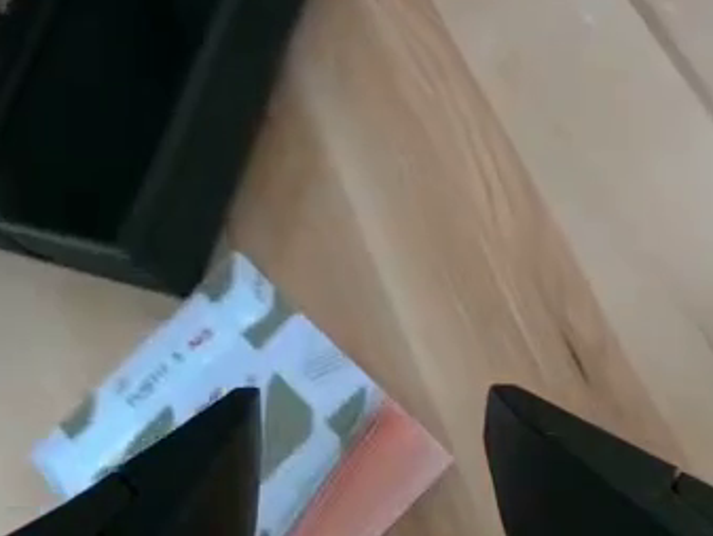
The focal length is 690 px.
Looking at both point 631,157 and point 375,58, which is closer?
point 631,157

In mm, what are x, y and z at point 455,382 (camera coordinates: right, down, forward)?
(23, 27, 160)

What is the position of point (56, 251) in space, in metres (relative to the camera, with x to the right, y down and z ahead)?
(-0.078, -0.004, 0.174)

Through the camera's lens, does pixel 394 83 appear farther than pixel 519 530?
Yes

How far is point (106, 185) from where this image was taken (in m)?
0.200

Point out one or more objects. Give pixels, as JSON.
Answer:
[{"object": "white patterned packet", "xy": [189, 405]}]

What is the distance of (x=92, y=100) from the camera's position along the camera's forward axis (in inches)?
7.85

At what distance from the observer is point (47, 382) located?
0.184 meters

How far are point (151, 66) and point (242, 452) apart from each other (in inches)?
6.25

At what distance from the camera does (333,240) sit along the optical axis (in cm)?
18.0

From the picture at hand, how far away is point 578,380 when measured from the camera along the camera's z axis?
6.08 inches

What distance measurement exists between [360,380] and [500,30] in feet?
0.339

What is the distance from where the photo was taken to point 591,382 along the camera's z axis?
6.05 inches

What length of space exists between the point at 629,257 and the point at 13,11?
164 mm

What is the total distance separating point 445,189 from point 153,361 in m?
0.086

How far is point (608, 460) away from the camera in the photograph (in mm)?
78

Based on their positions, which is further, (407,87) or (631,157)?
(407,87)

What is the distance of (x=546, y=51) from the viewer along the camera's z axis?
186mm
